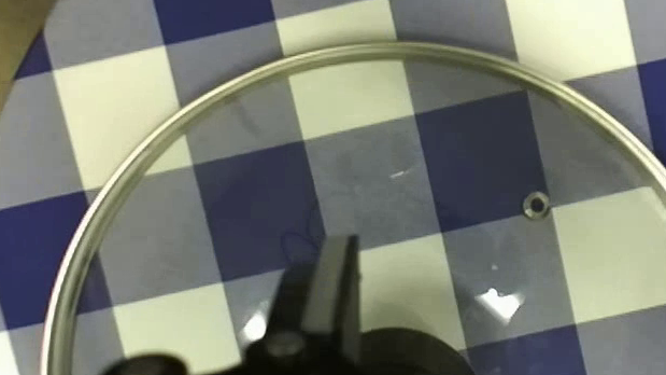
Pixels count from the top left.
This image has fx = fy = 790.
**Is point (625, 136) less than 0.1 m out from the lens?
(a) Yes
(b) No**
(b) No

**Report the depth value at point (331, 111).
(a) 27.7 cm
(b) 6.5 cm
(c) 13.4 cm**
(a) 27.7 cm

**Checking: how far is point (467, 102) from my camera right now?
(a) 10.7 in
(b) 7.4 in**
(a) 10.7 in

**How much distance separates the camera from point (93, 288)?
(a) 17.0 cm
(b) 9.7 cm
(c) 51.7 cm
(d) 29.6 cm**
(d) 29.6 cm

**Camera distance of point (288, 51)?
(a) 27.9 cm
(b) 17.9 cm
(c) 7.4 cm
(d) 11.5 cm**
(a) 27.9 cm

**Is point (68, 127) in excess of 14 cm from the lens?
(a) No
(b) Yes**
(b) Yes

